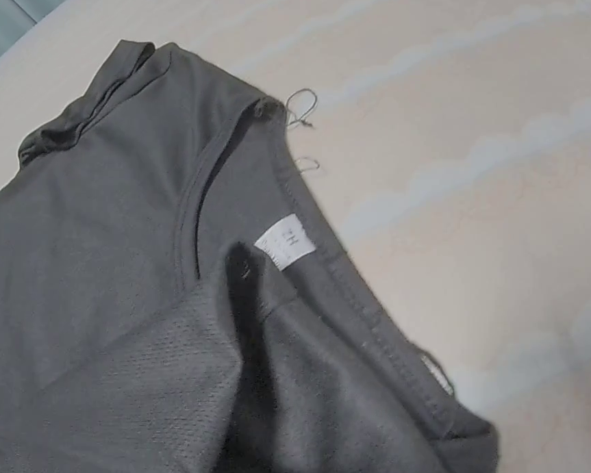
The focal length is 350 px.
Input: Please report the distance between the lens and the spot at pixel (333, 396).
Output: 4 inches
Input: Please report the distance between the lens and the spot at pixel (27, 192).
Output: 10 inches
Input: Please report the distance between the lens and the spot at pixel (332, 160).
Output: 7 inches
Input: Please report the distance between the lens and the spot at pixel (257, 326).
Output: 5 inches
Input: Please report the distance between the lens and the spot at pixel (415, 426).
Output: 4 inches
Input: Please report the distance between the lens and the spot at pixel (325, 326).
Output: 4 inches
